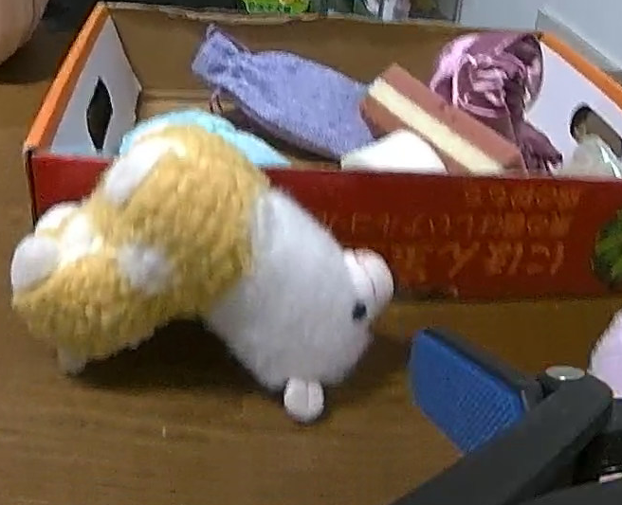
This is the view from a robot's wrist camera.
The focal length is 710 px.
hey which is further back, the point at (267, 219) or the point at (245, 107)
The point at (245, 107)
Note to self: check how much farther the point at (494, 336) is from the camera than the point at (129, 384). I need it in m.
0.050 metres
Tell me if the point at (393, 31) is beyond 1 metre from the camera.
No
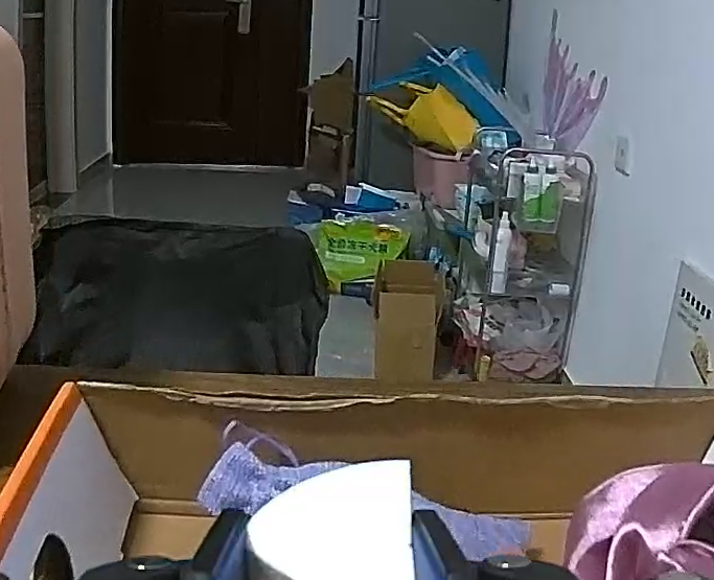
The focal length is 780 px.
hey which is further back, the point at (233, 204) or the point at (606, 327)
The point at (233, 204)
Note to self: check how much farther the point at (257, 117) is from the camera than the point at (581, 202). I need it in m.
2.684 metres
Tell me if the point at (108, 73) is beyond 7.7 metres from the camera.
No
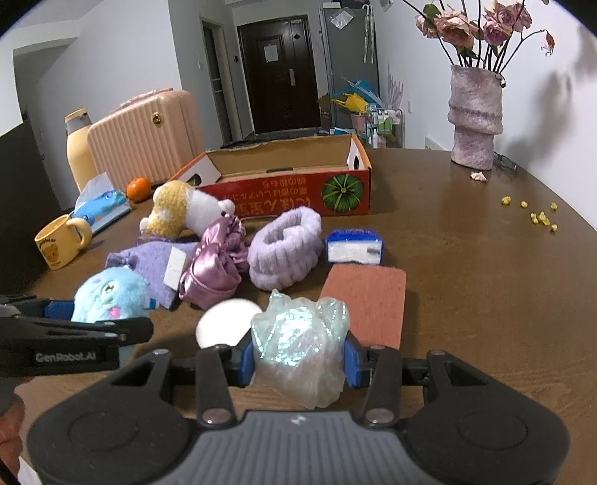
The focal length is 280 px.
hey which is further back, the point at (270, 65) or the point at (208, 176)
The point at (270, 65)
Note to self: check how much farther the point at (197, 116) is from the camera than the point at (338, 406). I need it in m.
0.457 metres
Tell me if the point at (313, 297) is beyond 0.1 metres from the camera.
Yes
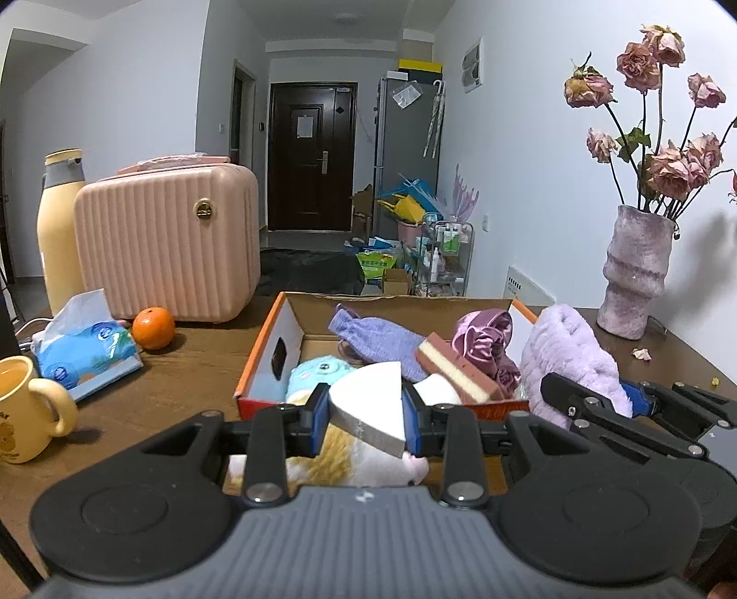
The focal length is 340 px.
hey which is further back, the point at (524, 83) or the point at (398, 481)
The point at (524, 83)
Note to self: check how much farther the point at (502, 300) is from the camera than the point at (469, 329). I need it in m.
0.120 metres
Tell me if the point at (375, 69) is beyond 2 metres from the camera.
Yes
